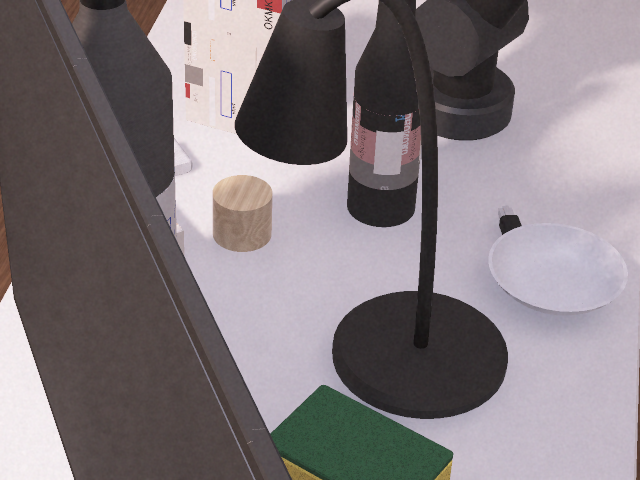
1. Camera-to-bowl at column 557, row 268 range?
4.0 feet.
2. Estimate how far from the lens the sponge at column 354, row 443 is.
3.4 feet.
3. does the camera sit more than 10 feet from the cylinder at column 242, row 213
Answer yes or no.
No.
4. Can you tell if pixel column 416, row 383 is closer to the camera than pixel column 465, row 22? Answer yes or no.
Yes.
